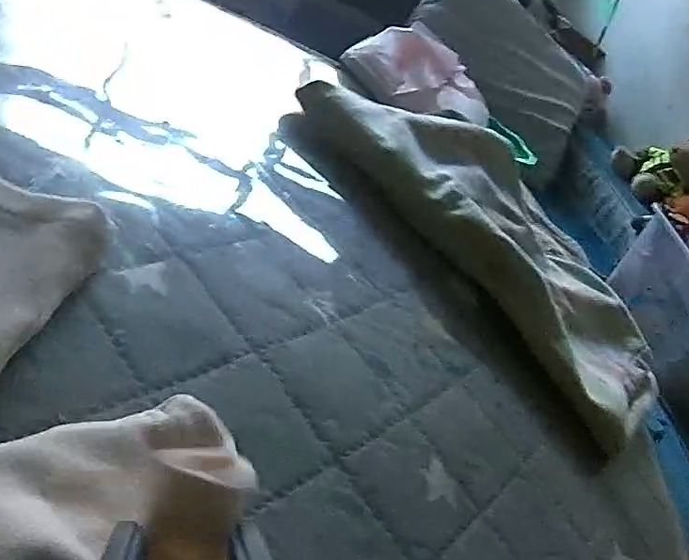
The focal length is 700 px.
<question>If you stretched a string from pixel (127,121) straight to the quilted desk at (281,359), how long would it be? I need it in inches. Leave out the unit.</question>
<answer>6.3</answer>
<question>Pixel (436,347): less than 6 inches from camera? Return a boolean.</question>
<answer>False</answer>
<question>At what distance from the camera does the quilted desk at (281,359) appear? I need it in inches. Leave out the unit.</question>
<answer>10.9</answer>
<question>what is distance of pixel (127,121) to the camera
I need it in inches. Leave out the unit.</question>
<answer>13.7</answer>
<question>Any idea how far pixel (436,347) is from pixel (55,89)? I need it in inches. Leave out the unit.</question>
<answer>9.3</answer>
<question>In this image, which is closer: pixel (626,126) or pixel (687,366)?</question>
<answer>pixel (687,366)</answer>
